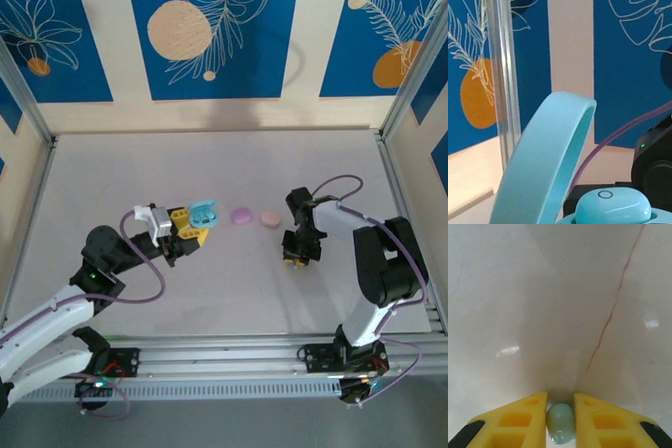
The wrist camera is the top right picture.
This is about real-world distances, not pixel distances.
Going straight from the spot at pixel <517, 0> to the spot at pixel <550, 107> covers 82.7cm.
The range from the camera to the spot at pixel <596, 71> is 79.9cm.
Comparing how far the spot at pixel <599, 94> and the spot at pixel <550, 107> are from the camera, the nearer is the spot at pixel <550, 107>.
